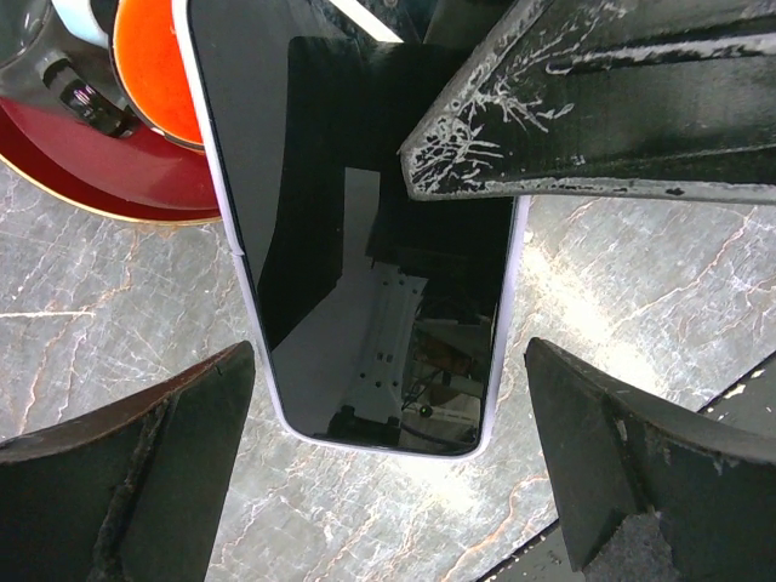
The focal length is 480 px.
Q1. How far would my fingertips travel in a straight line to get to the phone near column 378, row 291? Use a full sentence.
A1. Distance from the claw tips to the phone near column 378, row 291 is estimated at 27 mm.

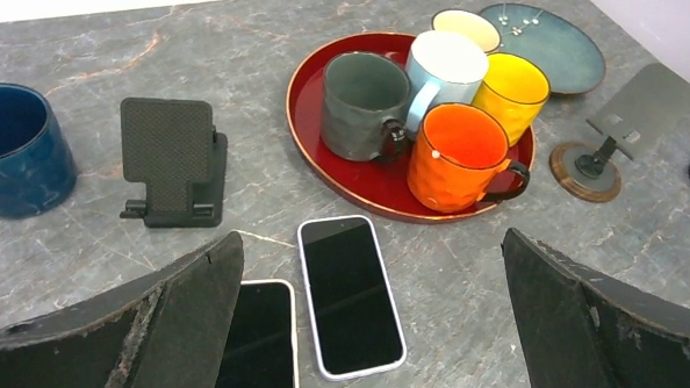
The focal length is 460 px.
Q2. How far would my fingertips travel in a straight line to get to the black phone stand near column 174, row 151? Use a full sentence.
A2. Distance from the claw tips to the black phone stand near column 174, row 151 is estimated at 274 mm.

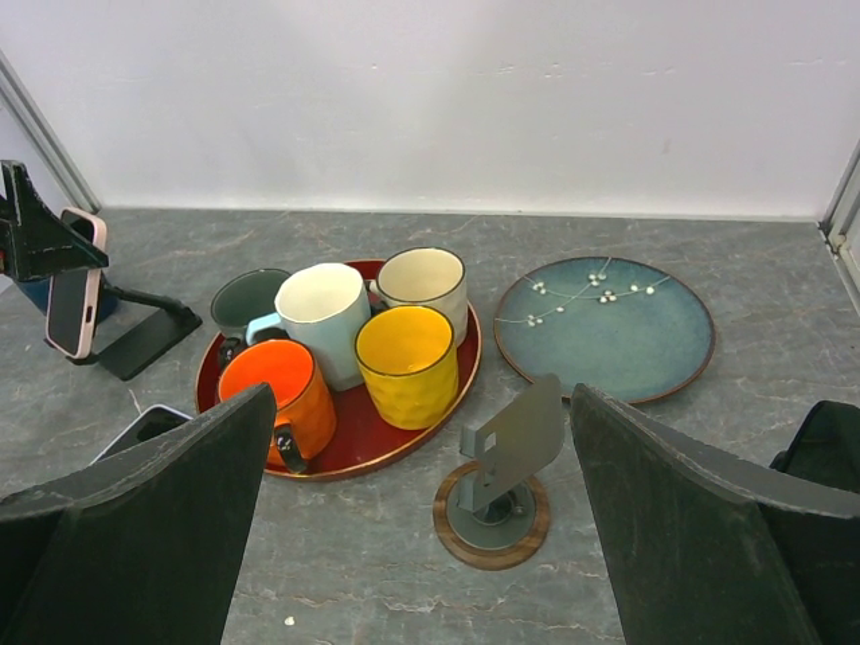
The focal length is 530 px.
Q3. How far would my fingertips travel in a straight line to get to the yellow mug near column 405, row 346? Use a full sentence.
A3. Distance from the claw tips to the yellow mug near column 405, row 346 is estimated at 354 mm.

